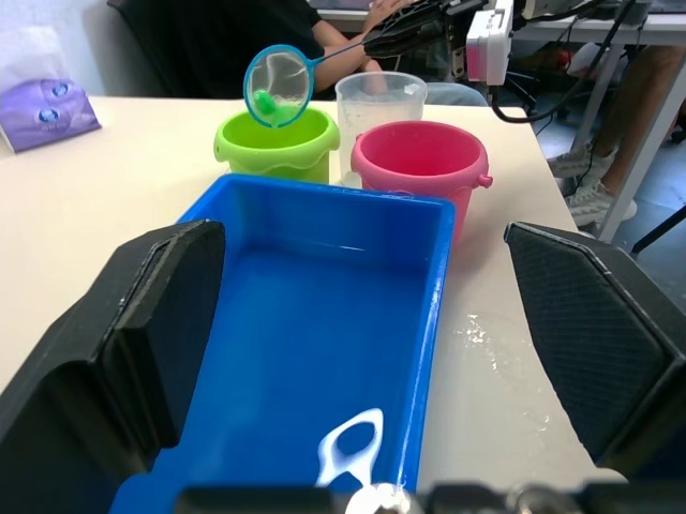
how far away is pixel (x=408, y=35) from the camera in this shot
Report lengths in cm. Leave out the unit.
39.3
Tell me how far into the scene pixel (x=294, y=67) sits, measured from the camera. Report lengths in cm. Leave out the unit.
39.1
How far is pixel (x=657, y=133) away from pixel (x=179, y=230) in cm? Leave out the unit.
144.4
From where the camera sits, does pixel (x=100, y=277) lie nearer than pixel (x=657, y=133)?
Yes.
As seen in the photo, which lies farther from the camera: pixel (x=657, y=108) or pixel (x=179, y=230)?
pixel (x=657, y=108)
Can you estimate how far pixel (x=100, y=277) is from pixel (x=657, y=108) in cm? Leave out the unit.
145.8
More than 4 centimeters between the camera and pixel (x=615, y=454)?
Yes.
